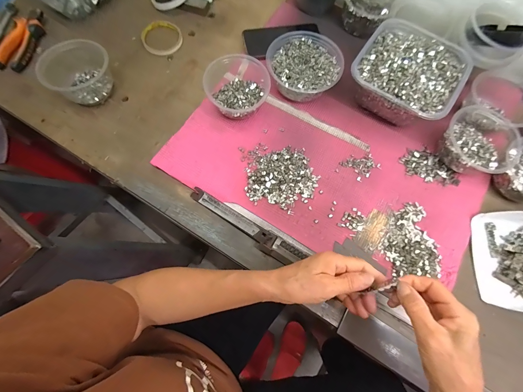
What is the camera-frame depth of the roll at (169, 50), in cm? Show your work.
Edge pixels: (140, 38), (182, 38)
Physical span across the view ~ 9.0 cm
Span in pixels = 182 - 140 = 42 px
Focal length ~ 260 px
Depth = focal length * physical span / span in pixels = 260 * 9.0 / 42 = 55.7 cm
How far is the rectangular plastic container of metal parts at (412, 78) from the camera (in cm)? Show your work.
Edge pixels: (360, 50), (456, 100)
Physical span across the view ~ 19.9 cm
Span in pixels = sqrt((456 - 360)**2 + (100 - 50)**2) = 108 px
Depth = focal length * physical span / span in pixels = 260 * 19.9 / 108 = 47.9 cm
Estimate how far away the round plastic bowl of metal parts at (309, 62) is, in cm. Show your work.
Edge pixels: (266, 66), (344, 66)
Physical span across the view ~ 14.8 cm
Span in pixels = 344 - 266 = 78 px
Depth = focal length * physical span / span in pixels = 260 * 14.8 / 78 = 49.3 cm
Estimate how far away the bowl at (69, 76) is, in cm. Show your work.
Edge pixels: (35, 73), (111, 73)
Physical span across the view ~ 14.1 cm
Span in pixels = 111 - 35 = 76 px
Depth = focal length * physical span / span in pixels = 260 * 14.1 / 76 = 48.2 cm
